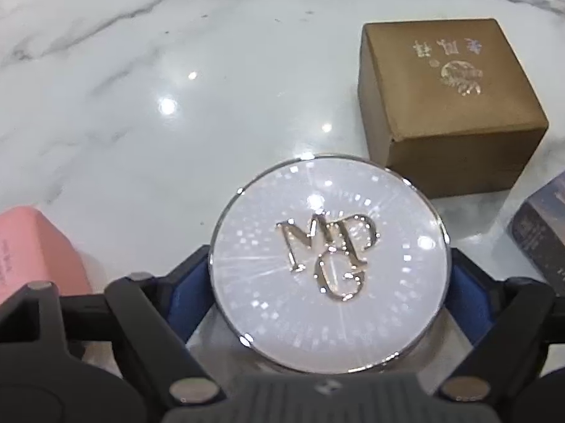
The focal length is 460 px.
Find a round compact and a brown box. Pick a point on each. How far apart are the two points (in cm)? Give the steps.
Round compact: at (330, 262), depth ~ 12.6 cm
Brown box: at (453, 114), depth ~ 14.8 cm
Gap across the image ~ 5.8 cm
Depth gap = 14.8 - 12.6 = 2.2 cm
Distance = sqrt(gap across the image**2 + depth gap**2) = sqrt(5.8**2 + 2.2**2) = 6.2 cm
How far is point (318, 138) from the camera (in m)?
0.19
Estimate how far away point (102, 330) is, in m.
0.08
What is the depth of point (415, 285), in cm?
12.2
